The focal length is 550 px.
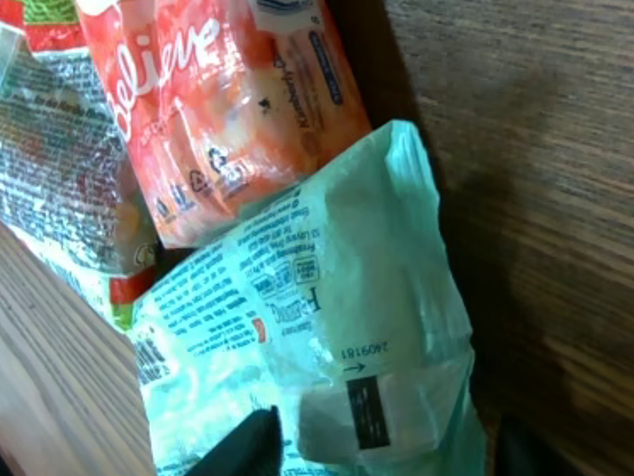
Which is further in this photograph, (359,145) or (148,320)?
(148,320)

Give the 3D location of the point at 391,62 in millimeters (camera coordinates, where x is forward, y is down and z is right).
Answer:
(107, -34, 15)

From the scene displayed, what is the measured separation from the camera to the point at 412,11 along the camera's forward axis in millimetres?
101

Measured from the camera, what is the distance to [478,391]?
4.12 inches

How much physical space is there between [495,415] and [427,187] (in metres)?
0.048

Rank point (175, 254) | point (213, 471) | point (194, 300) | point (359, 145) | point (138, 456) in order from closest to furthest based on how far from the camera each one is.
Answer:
1. point (213, 471)
2. point (359, 145)
3. point (194, 300)
4. point (175, 254)
5. point (138, 456)

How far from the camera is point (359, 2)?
0.361ft

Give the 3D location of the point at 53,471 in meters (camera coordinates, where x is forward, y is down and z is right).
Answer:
(0.321, 0.128, -0.143)

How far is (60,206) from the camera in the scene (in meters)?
0.172

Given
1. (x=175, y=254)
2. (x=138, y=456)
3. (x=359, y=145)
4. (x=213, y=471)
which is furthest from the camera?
(x=138, y=456)

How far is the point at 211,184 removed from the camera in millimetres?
108

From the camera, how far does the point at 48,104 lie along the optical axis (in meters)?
0.177

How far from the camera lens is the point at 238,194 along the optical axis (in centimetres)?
10.4

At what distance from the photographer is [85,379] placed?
0.259 meters

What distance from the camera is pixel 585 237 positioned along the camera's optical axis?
0.084 m

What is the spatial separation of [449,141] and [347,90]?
0.070 feet

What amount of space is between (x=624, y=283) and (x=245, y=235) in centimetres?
6.6

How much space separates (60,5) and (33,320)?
0.626 feet

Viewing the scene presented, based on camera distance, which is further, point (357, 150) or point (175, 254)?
point (175, 254)

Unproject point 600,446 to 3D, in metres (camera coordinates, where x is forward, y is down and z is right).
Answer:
(0.088, 0.036, 0.048)

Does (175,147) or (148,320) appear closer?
(175,147)

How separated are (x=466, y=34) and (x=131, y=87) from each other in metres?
0.067

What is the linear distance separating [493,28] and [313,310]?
2.22 inches
